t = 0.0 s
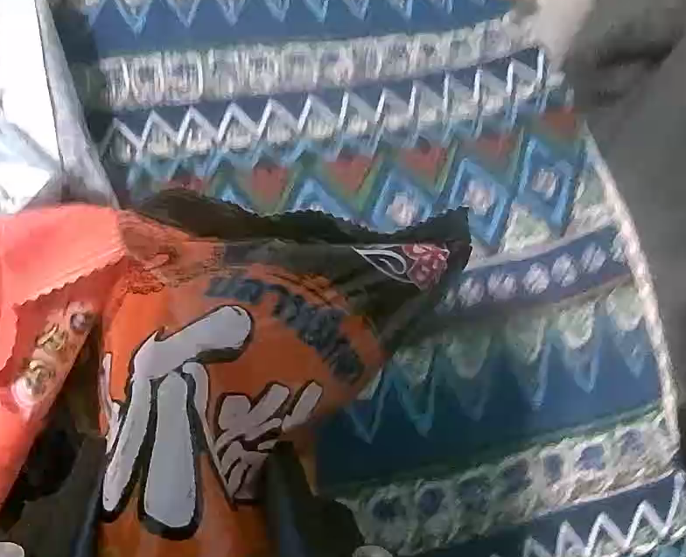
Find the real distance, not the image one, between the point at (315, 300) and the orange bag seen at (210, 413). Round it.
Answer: Best guess: 3 cm.
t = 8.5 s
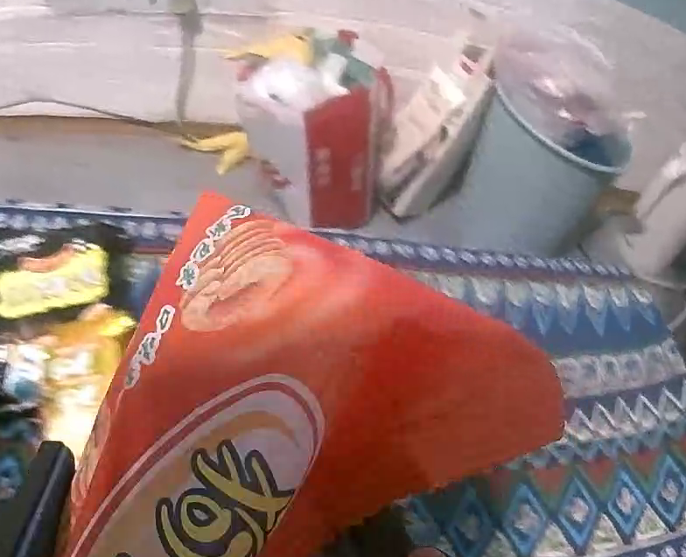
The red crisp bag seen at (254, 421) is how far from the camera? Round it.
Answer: The depth is 7 cm.
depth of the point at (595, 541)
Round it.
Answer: That's 27 cm.
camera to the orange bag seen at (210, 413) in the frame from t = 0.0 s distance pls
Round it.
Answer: It's about 9 cm away.
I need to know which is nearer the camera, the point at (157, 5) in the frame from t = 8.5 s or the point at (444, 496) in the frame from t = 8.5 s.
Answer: The point at (444, 496) in the frame from t = 8.5 s is in front.
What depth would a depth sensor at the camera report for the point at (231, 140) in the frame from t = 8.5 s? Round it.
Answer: That's 91 cm.
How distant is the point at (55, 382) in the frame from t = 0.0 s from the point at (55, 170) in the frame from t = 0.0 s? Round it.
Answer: Estimated: 9 cm.
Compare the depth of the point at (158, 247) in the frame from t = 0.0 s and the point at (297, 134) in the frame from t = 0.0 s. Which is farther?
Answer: It would be the point at (297, 134) in the frame from t = 0.0 s.
